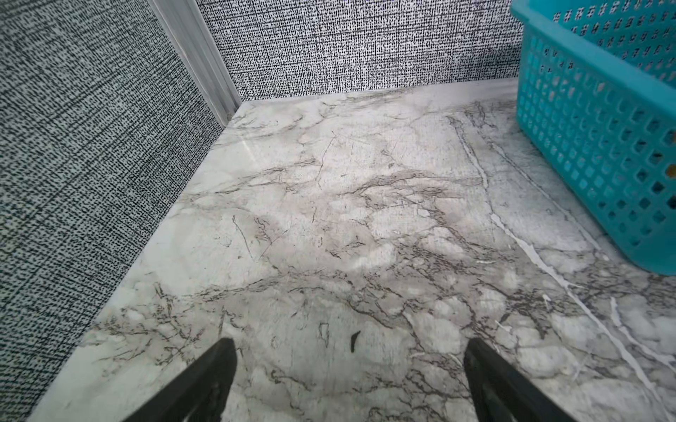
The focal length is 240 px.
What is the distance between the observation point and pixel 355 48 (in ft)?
1.248

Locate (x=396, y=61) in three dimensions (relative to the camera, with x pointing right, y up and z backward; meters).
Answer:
(0.082, 0.234, -0.381)

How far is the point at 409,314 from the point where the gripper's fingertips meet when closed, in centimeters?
8.9

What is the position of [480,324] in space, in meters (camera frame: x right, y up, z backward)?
(0.091, -0.069, -0.160)

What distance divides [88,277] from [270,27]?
0.392 metres

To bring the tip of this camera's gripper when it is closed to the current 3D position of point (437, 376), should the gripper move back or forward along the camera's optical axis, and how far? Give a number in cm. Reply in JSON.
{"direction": "forward", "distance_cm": 5.1}

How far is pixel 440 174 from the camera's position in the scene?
0.245 m

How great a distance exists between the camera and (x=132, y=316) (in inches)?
7.71

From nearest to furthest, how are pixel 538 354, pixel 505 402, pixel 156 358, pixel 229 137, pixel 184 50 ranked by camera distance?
pixel 505 402
pixel 538 354
pixel 156 358
pixel 229 137
pixel 184 50

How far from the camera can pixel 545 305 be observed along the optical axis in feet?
0.530

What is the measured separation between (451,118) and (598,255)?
19.7cm

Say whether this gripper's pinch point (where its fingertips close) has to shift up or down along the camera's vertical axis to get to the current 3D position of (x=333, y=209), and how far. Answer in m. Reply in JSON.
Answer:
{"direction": "up", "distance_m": 0.055}

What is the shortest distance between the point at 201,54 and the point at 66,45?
0.585 ft

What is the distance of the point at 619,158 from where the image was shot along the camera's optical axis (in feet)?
0.518

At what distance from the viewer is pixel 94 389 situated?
167 mm

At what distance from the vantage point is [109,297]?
0.867ft

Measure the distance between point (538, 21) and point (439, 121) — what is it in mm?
121

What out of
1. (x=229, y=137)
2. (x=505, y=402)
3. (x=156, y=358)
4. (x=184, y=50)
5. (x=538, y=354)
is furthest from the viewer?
(x=184, y=50)

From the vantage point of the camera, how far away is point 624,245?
0.557 ft

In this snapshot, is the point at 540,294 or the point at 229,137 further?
the point at 229,137

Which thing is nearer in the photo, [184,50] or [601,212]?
[601,212]

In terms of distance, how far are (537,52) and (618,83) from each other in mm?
96

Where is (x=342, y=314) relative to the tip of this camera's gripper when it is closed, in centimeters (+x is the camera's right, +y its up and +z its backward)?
(-0.3, -1.9, -8.0)

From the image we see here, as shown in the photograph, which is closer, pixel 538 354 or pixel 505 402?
pixel 505 402

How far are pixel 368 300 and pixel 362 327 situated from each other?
0.062ft

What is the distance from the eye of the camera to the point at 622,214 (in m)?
0.165

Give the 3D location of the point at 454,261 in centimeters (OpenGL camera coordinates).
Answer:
(8.7, -3.5, -18.8)
